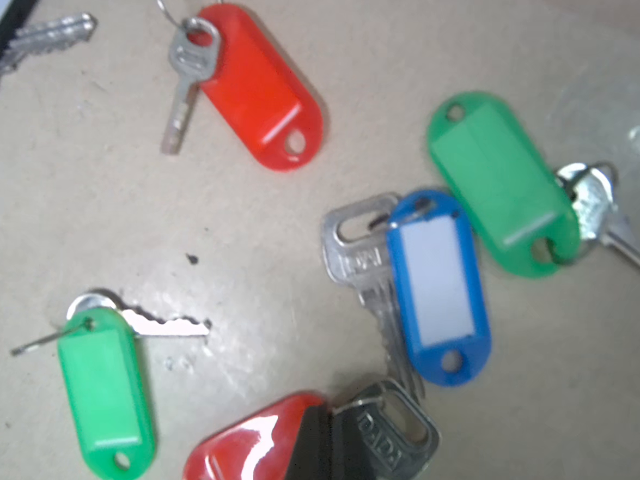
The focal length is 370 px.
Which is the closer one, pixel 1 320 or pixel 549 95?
pixel 549 95

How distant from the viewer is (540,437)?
10.0 centimetres

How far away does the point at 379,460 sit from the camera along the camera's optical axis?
10.3 cm

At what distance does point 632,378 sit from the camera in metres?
0.10

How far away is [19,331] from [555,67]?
170mm

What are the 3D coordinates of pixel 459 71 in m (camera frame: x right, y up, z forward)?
(0.038, 0.042, 0.096)

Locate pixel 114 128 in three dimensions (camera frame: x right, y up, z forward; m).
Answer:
(-0.061, 0.031, 0.108)

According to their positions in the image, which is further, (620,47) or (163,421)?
(163,421)

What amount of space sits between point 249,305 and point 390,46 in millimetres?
78

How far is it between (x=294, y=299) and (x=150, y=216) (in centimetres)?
4.8

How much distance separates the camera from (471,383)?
0.10 meters

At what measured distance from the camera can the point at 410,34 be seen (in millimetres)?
97

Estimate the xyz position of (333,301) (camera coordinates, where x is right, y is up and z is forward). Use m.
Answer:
(0.004, -0.016, 0.104)

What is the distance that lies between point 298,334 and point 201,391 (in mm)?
33

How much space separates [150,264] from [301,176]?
5.1cm

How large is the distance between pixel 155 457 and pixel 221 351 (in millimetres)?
36

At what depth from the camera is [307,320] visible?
0.10 metres

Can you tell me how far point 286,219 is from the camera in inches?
4.10

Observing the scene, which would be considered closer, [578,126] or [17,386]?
[578,126]

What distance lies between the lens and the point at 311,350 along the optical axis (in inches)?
4.15

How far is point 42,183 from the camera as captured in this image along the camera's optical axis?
0.11 metres
